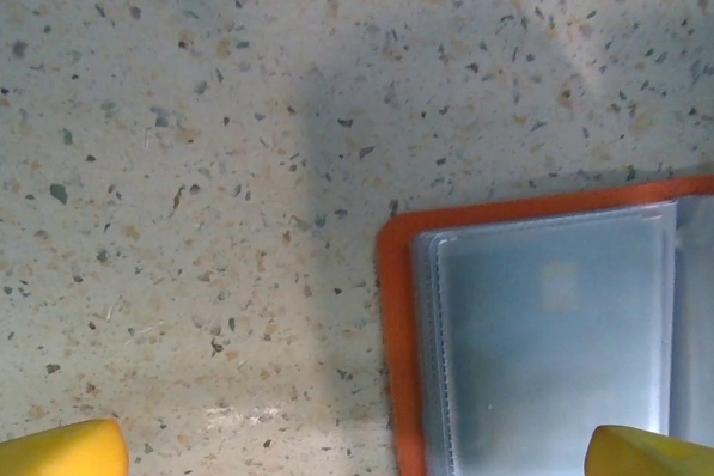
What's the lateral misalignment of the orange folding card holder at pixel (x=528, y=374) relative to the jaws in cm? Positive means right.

4.0

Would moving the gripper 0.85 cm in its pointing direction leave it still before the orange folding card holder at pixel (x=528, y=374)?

Yes.

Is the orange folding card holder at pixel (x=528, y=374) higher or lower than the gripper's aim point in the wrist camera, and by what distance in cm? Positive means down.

-0.4

